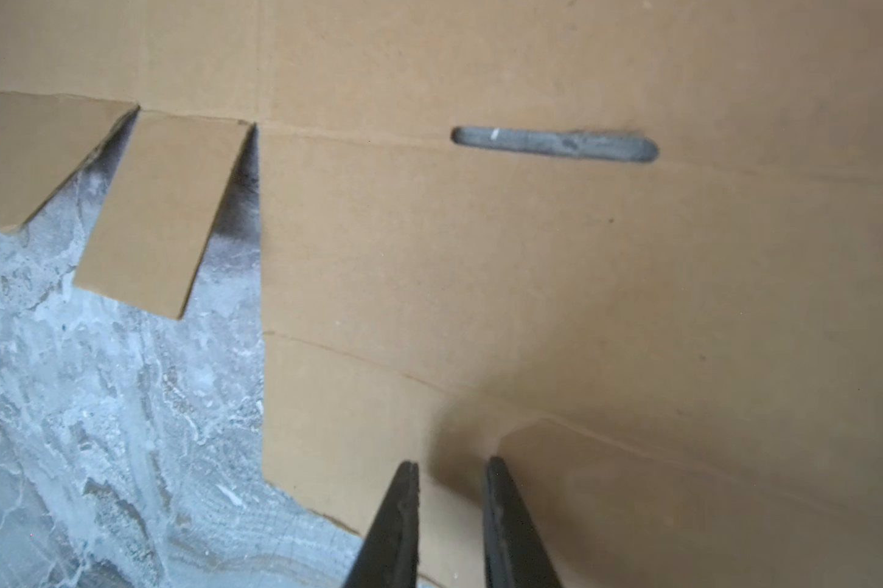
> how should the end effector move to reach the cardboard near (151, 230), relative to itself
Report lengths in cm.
8.1 to the left, 4.1 up, 4.3 forward
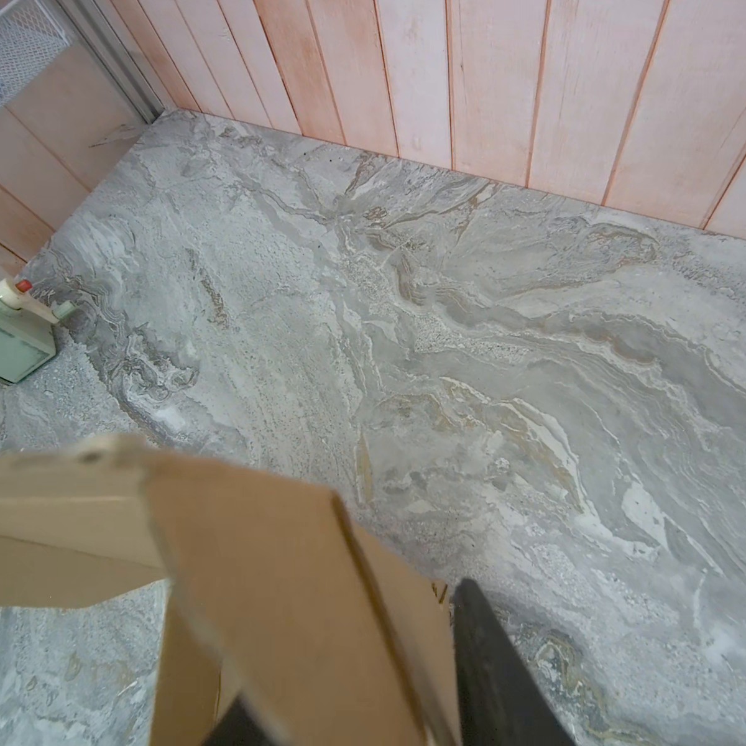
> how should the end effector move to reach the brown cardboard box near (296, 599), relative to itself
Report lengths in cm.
1.3 to the left, 2.9 up, 2.0 back
